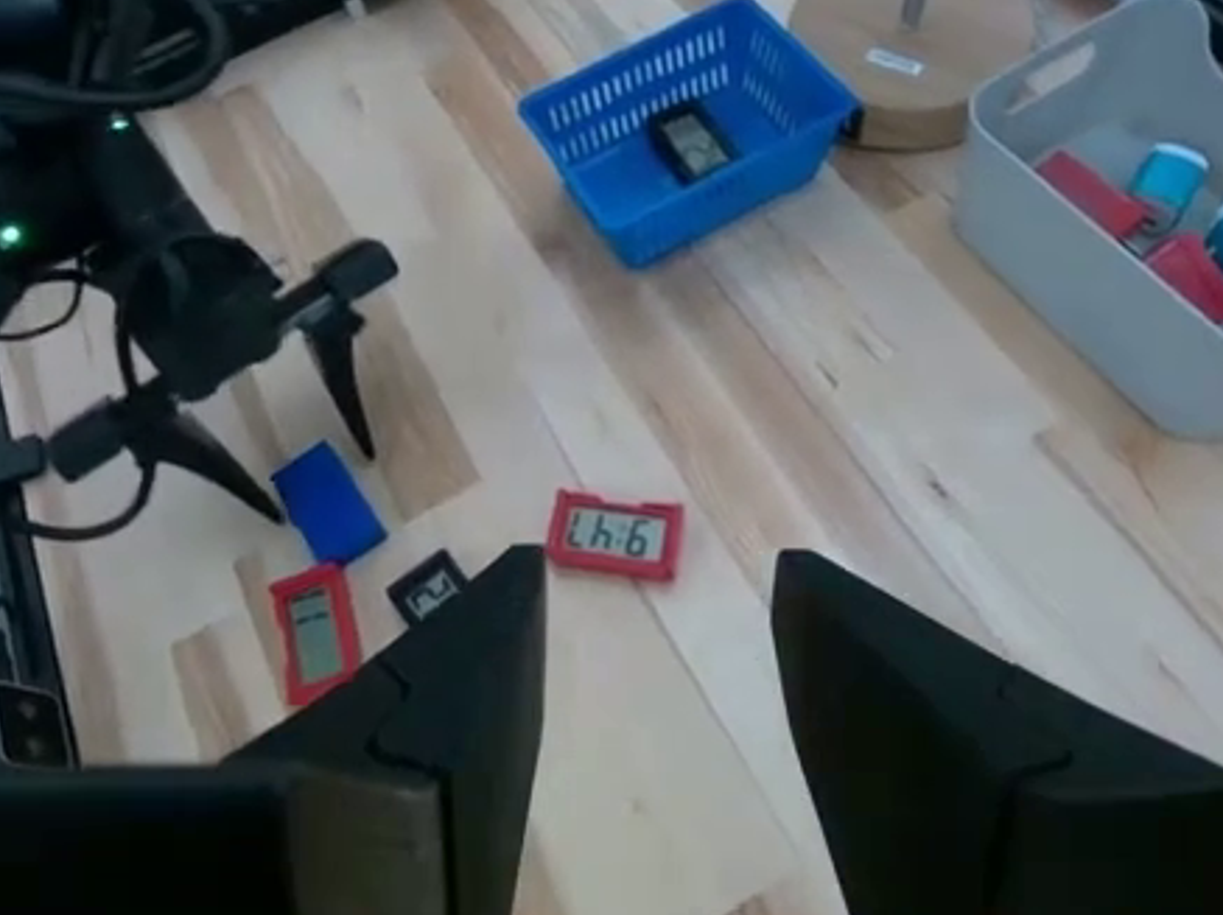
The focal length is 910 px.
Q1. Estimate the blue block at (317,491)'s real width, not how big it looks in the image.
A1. 3.5 centimeters

